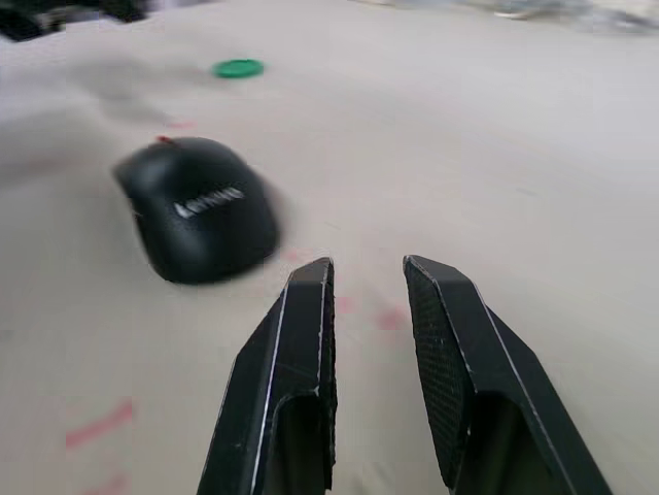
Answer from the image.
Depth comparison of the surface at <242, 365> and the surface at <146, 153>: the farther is the surface at <146, 153>.
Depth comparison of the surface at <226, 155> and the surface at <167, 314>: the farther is the surface at <226, 155>.
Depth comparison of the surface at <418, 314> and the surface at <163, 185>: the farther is the surface at <163, 185>.
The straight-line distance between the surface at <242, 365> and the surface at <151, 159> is 15.2 centimeters.
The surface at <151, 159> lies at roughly 18.7 centimeters from the camera.
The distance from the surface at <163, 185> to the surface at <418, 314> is 13.6 centimeters.
